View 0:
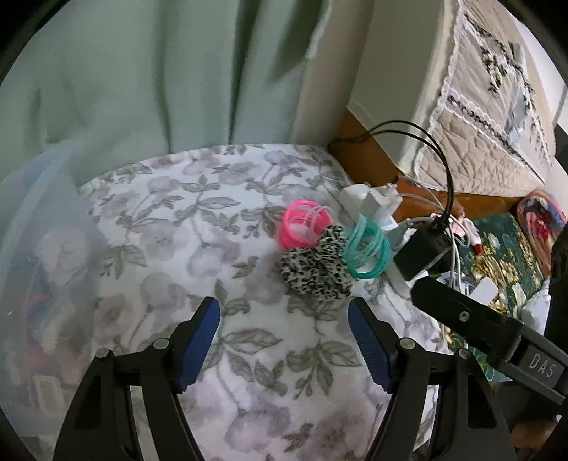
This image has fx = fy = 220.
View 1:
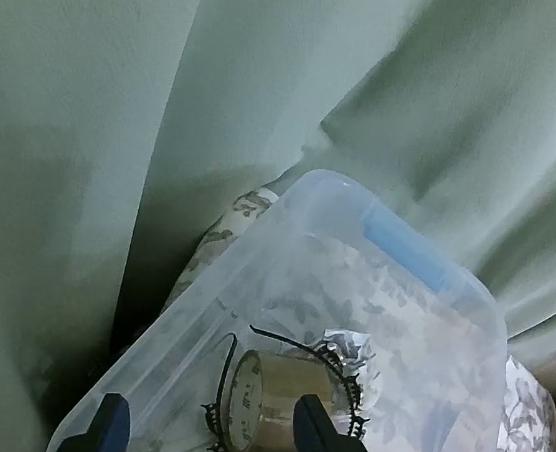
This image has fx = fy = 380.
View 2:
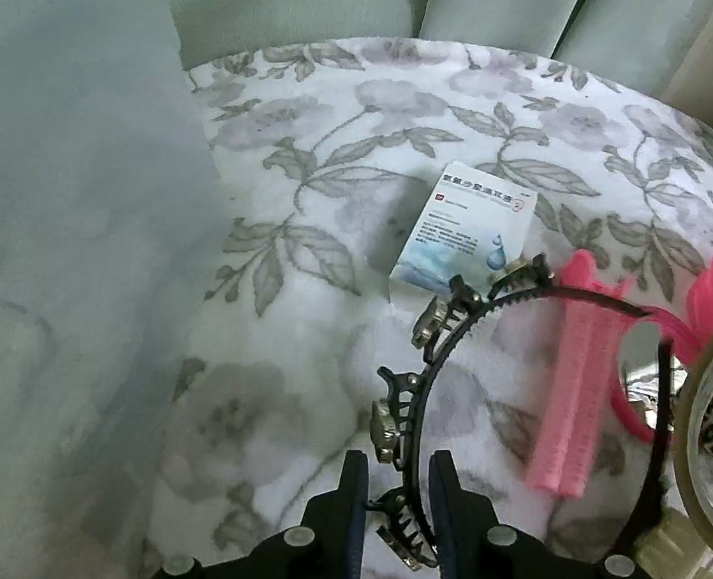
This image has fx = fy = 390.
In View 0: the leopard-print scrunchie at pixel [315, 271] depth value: 23 centimeters.
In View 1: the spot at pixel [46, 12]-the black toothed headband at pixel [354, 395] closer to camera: The spot at pixel [46, 12].
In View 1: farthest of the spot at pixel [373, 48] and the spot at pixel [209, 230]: The spot at pixel [209, 230].
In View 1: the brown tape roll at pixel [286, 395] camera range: 24 centimeters.
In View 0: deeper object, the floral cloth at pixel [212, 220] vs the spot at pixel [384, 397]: The floral cloth at pixel [212, 220].
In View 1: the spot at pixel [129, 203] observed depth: 30 centimeters.
